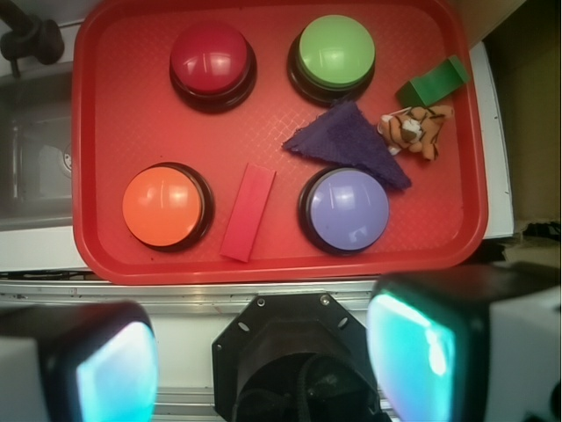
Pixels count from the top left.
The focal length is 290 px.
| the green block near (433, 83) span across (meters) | 0.030 |
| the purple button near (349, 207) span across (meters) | 0.081 |
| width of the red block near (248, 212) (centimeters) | 2.8 |
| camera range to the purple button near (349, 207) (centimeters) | 25.9 |
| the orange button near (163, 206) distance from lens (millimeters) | 258 |
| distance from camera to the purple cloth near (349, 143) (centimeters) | 28.0 |
